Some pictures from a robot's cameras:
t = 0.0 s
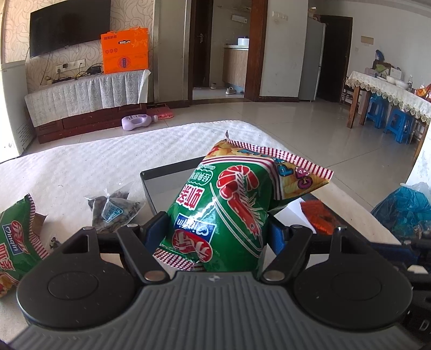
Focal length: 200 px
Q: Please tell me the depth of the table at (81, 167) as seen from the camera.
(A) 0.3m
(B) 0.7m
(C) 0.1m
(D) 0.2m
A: A
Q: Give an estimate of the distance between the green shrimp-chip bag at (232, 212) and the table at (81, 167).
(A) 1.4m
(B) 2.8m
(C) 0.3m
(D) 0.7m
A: C
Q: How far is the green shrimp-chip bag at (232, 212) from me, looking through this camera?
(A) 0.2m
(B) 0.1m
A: B
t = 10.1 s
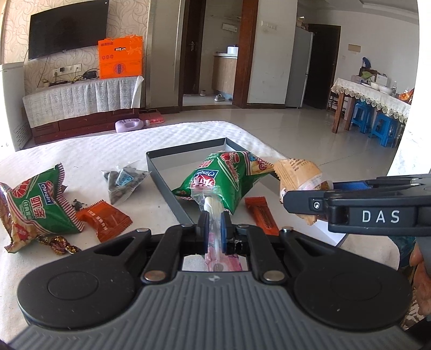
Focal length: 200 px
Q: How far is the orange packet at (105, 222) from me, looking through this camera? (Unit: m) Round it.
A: 0.2m
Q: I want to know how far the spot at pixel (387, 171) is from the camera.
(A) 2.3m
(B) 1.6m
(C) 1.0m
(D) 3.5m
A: B
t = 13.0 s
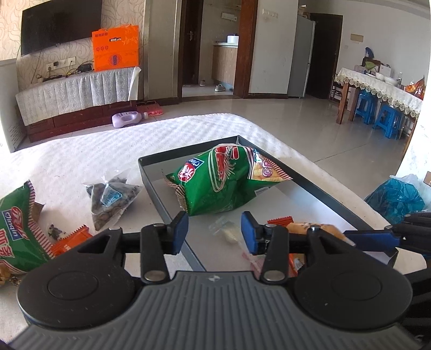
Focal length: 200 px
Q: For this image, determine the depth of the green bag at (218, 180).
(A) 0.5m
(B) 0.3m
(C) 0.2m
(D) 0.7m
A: C
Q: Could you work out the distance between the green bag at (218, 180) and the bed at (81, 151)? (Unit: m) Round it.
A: 0.3m
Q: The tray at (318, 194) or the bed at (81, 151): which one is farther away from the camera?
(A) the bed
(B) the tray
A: A
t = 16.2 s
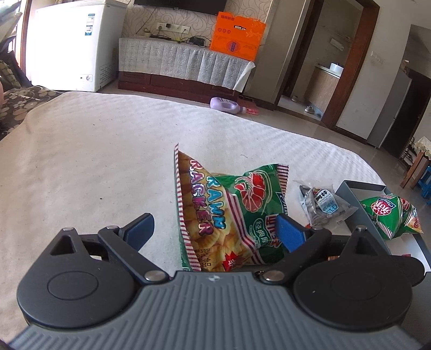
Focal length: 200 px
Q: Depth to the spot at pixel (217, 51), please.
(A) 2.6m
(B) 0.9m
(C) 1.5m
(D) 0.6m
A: C
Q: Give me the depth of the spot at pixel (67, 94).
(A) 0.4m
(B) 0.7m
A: A
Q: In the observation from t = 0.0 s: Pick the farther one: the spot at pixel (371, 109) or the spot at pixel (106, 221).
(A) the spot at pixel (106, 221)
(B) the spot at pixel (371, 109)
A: B
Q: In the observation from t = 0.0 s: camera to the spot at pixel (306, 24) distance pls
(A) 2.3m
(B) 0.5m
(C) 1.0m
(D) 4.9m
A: A
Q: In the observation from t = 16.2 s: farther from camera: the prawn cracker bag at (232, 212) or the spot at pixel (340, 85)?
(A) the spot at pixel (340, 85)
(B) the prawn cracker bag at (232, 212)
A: A
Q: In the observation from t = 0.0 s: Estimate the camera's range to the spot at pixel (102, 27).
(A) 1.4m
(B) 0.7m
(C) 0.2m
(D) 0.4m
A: A
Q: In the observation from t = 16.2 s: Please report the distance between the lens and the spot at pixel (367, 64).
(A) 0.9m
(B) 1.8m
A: B
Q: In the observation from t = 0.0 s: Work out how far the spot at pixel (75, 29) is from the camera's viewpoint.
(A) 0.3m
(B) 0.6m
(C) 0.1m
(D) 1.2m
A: D
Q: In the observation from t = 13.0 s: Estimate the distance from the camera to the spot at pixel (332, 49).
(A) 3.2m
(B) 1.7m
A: A
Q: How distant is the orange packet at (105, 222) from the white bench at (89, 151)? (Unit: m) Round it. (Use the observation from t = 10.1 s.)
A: 0.3m
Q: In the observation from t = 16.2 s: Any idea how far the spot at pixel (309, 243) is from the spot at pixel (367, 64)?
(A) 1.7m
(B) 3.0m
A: B
